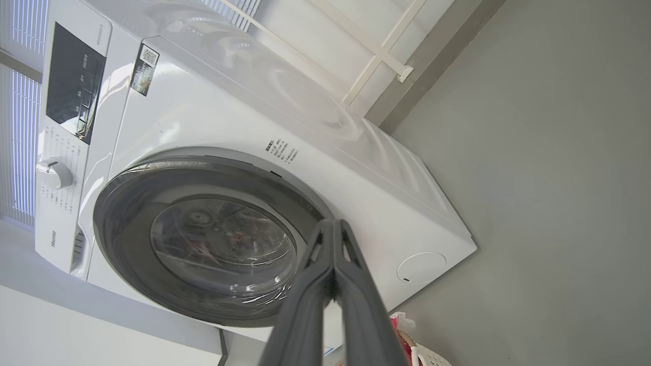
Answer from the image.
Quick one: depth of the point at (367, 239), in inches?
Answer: 19.8 inches
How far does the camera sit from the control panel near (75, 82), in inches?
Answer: 14.2 inches
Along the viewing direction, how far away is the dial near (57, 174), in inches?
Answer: 16.5 inches
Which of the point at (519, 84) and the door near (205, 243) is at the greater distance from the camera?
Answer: The point at (519, 84)
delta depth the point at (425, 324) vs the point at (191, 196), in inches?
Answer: 5.5 inches
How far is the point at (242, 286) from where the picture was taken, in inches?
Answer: 24.0 inches
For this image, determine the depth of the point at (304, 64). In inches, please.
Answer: 43.0 inches
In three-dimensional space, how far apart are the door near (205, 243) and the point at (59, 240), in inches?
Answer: 11.6 inches
